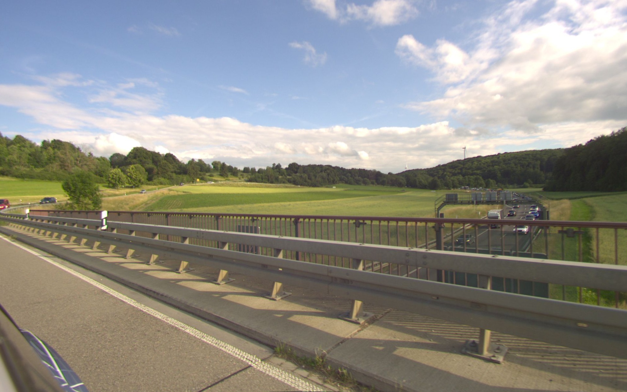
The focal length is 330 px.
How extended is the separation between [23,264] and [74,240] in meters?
3.67

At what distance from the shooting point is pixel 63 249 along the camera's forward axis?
1020 centimetres

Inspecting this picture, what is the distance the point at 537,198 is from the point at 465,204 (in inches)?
351

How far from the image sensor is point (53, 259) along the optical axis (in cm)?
900

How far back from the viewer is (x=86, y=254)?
29.0 ft

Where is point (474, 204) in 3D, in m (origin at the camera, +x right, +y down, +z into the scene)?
(24.27, 1.32, 47.58)

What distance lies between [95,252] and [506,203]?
4927 centimetres

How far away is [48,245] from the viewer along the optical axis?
11.5 m

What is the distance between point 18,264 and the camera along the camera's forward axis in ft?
26.8

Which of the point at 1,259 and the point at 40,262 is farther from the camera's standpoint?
the point at 1,259

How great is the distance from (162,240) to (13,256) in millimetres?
4784

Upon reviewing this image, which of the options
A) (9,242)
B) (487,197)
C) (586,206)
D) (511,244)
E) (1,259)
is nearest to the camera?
(511,244)

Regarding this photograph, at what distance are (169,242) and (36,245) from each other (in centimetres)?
704

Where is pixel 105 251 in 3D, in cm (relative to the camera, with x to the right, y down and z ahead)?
(-552, 149, 888)

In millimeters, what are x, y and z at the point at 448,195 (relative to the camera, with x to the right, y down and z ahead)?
(21786, 56, 50723)

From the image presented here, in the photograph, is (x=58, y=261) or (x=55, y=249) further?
(x=55, y=249)

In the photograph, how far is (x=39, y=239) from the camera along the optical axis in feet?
45.4

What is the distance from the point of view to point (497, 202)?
45.8m

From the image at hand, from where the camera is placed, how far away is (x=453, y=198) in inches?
1980

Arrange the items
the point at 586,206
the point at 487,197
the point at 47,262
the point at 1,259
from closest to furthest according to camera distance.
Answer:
the point at 47,262 < the point at 1,259 < the point at 487,197 < the point at 586,206

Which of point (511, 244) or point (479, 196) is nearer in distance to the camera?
point (511, 244)

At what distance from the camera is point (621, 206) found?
6727cm

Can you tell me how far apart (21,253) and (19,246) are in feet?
10.3
